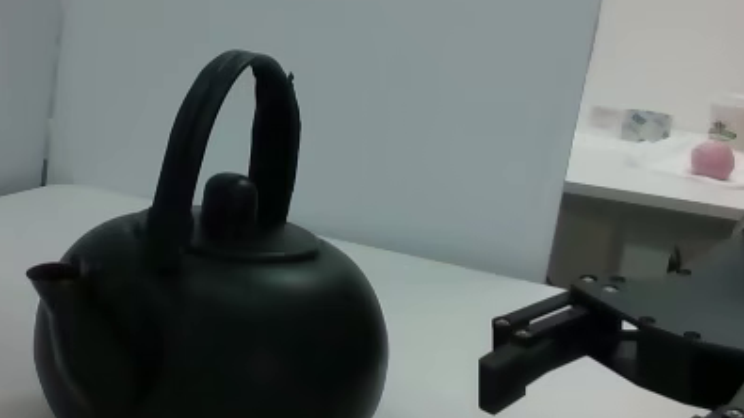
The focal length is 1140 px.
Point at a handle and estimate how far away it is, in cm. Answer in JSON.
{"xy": [275, 117], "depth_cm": 44.4}
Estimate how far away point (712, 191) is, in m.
1.771
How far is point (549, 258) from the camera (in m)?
0.806
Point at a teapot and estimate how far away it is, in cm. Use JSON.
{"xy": [213, 339], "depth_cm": 38.0}
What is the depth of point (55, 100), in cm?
91.2
